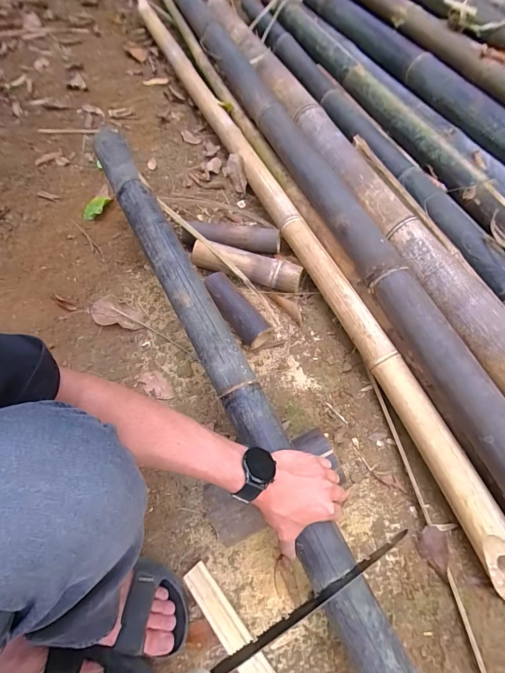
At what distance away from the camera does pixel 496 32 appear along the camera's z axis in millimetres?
939

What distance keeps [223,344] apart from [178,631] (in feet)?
1.391

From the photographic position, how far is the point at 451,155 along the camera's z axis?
85.0cm

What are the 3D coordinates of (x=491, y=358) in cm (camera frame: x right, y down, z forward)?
(42.4, 3.9, 60.1)

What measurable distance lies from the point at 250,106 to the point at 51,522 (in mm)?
1003

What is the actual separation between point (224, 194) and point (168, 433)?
2.493ft

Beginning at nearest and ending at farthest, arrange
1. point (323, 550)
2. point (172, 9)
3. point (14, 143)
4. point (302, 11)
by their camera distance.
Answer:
1. point (323, 550)
2. point (14, 143)
3. point (302, 11)
4. point (172, 9)

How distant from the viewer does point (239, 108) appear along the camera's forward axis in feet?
3.331

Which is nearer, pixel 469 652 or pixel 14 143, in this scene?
pixel 469 652

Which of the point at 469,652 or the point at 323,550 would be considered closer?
the point at 323,550

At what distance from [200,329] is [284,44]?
1297 mm

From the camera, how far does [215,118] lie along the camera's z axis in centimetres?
101.6

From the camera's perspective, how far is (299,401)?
25.86 inches

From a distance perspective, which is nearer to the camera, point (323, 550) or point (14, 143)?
point (323, 550)

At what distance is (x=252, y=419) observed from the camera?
472 millimetres

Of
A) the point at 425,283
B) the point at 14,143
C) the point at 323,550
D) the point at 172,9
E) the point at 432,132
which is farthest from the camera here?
the point at 172,9

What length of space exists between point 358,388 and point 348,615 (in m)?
0.371

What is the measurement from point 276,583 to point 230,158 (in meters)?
0.970

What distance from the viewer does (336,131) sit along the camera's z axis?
922 millimetres

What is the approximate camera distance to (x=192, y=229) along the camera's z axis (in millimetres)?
793

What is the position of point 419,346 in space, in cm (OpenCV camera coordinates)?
(28.2, 1.7, 56.9)

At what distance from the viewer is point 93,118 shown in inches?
44.32

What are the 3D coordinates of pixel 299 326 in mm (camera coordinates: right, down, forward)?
(104, -21, 740)
